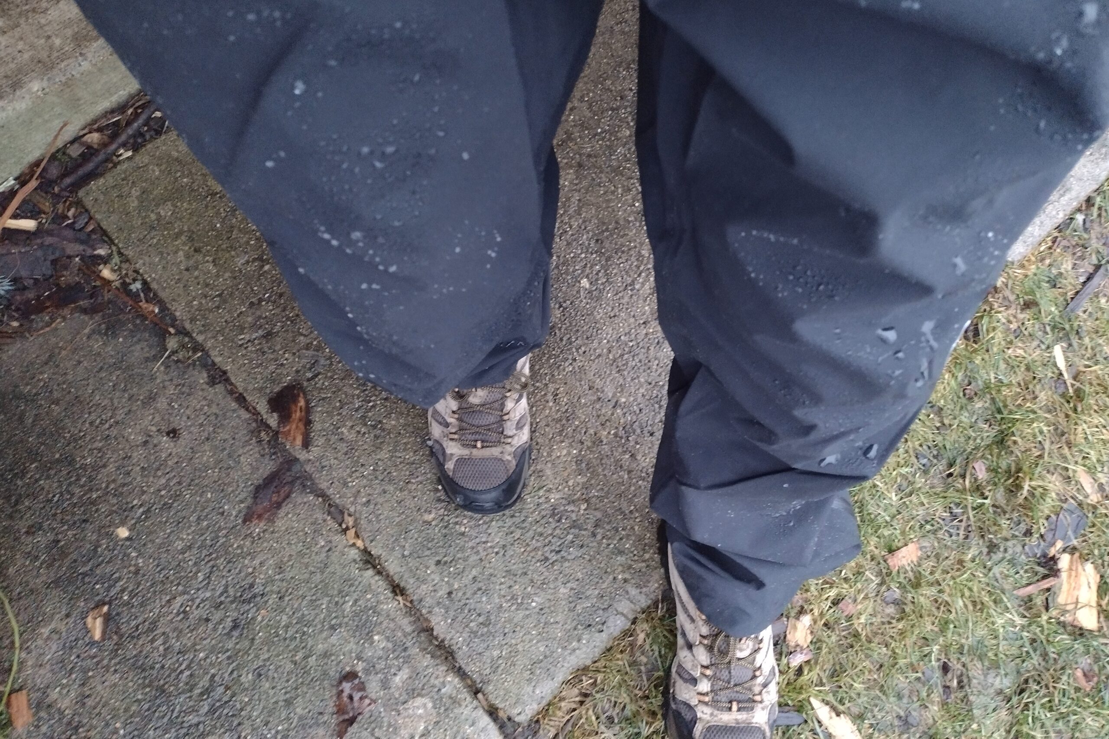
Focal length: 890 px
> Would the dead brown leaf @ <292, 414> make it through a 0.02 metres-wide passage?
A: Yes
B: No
B
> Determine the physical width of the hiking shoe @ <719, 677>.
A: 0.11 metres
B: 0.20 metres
A
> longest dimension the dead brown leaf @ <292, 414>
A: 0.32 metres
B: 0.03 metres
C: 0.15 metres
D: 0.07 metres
D
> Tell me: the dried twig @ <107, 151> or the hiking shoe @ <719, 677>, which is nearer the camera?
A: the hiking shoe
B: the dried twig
A
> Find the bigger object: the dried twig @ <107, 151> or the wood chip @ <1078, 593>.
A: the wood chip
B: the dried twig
B
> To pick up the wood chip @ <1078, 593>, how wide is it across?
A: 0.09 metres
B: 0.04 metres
B
